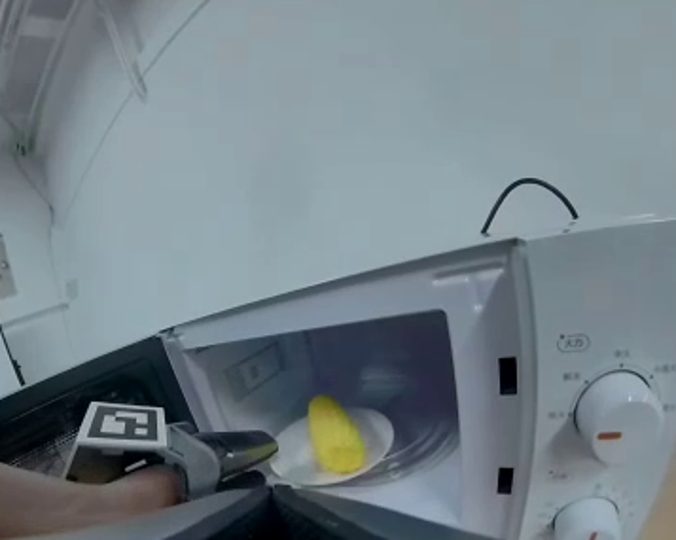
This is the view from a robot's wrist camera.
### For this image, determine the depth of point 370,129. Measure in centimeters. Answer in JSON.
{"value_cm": 66.8}

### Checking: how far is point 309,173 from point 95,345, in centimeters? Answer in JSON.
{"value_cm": 197.0}

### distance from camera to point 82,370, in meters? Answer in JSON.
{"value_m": 0.186}

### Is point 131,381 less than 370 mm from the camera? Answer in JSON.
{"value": true}

